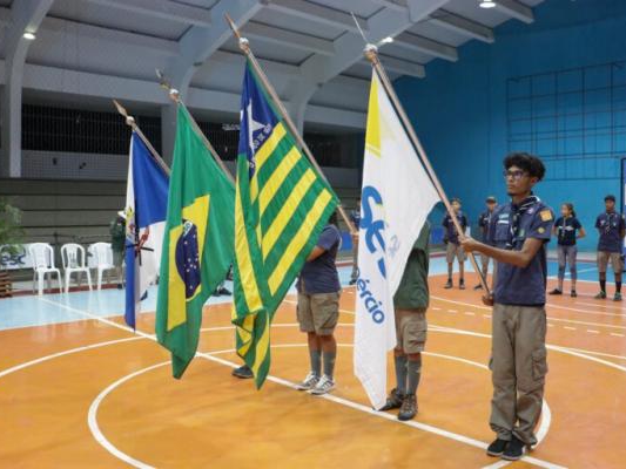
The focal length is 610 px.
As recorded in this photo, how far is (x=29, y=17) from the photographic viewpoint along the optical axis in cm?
1507

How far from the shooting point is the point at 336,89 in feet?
83.4

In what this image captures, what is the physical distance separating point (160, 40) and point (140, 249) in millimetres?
14264

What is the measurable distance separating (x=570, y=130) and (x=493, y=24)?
510 centimetres

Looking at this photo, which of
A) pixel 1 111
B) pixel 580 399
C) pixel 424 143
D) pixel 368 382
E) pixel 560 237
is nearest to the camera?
pixel 368 382

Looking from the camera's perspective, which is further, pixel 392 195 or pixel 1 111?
pixel 1 111

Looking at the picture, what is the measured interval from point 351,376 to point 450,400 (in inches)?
47.4

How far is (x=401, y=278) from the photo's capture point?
4727 millimetres

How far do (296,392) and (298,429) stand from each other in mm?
1037

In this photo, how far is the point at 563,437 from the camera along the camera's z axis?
4598mm

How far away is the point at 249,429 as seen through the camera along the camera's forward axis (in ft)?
16.0

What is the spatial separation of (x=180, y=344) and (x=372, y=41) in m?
16.3

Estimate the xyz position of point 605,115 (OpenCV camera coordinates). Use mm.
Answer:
(9607, -3916, 20072)

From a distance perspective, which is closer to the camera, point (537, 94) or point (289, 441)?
point (289, 441)

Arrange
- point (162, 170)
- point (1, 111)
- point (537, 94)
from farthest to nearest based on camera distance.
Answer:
point (537, 94), point (1, 111), point (162, 170)

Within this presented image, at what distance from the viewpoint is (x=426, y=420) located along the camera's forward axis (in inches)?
197

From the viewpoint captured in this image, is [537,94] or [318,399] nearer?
[318,399]

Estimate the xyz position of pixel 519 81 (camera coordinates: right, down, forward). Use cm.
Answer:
(758, -562, 2244)

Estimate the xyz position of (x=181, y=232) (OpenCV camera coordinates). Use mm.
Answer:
(-1228, -16, 5748)

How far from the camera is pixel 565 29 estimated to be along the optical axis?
20988 mm

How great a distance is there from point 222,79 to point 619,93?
43.4ft

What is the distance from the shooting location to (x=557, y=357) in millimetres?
7111

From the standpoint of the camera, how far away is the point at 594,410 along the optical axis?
5194 mm
